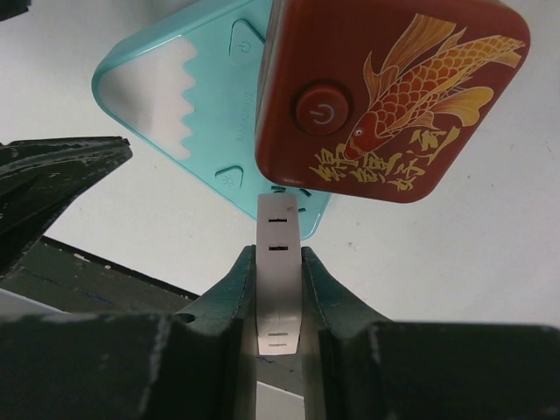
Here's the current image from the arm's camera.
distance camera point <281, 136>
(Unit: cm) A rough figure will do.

9 cm

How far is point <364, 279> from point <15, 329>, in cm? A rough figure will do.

25 cm

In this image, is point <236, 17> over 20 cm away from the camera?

No

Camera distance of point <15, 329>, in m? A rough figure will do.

0.03 m

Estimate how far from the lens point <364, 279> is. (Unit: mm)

267 mm

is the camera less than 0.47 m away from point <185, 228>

Yes

